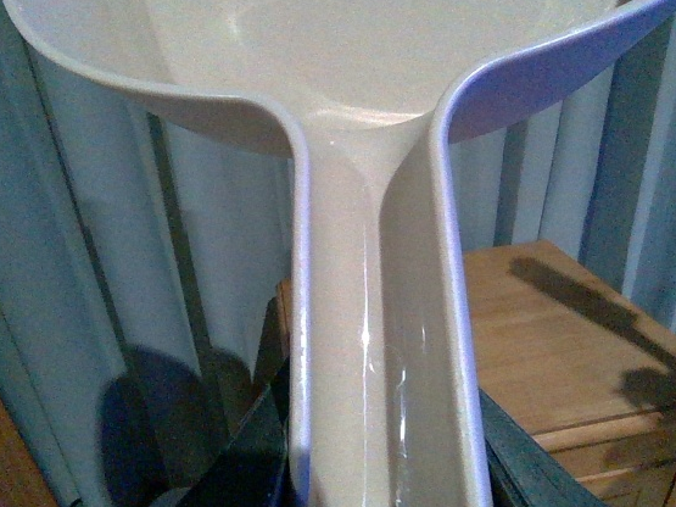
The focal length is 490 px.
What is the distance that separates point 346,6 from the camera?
0.185 m

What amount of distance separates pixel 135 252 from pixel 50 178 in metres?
0.163

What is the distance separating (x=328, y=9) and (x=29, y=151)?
65.9cm

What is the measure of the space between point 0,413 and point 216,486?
15.70 inches

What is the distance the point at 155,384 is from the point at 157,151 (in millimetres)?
395

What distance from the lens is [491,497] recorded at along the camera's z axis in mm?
66

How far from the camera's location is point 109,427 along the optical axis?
0.870 m

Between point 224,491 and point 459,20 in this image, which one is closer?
point 224,491

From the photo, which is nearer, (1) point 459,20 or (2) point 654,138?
(1) point 459,20

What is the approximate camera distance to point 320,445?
7.5 cm

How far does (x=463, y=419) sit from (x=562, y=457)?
541 mm

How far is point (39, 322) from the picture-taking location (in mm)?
734

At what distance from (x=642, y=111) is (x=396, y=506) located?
87.7cm

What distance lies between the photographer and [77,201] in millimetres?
692

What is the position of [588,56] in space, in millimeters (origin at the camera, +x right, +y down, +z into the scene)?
(49, -38, 96)

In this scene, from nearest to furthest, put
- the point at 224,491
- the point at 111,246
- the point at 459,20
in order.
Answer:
the point at 224,491 → the point at 459,20 → the point at 111,246

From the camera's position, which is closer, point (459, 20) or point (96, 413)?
point (459, 20)

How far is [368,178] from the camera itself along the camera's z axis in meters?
0.112

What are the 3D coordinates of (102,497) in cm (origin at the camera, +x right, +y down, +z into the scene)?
(-44.6, 46.4, 89.2)

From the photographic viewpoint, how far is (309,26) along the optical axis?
0.613ft

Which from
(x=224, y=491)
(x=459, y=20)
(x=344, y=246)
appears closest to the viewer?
(x=224, y=491)

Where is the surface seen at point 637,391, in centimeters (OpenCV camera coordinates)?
(33.1, 15.3, 53.8)

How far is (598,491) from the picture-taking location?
1.857ft
